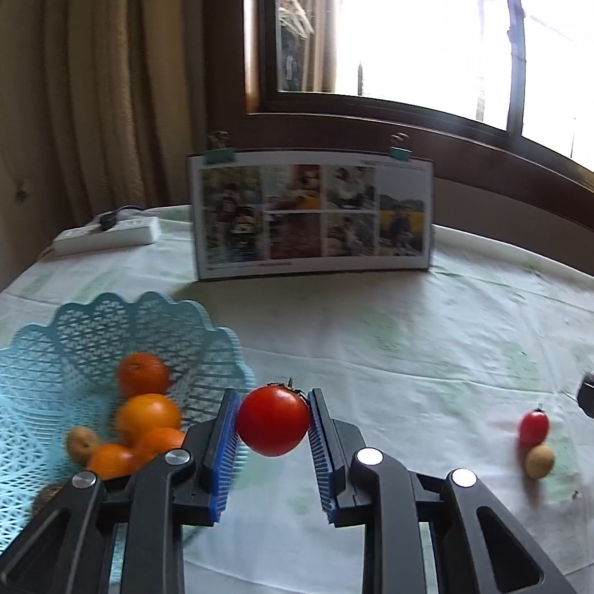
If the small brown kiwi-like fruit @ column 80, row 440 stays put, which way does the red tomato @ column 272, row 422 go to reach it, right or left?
Left
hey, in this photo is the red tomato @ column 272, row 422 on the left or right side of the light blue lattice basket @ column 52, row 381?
Right
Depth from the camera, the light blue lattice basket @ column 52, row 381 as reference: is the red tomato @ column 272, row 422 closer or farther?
Closer
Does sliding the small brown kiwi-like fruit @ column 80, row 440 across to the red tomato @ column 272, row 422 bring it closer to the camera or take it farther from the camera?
Closer
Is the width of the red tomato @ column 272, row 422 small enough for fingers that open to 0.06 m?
Yep
